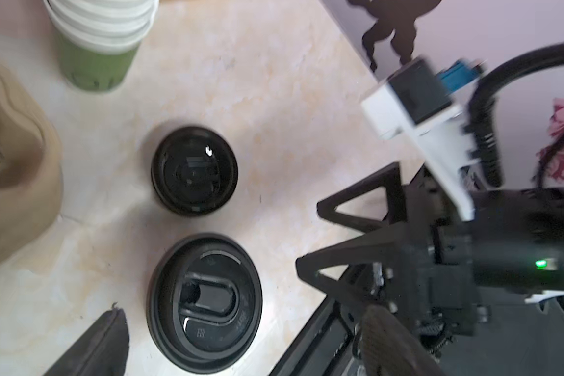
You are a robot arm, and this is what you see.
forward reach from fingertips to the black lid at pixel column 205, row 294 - 10.1 centimeters.
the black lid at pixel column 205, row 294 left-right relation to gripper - Left.
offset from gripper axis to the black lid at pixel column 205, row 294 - Left 2.5 centimeters, down 10.6 centimeters.
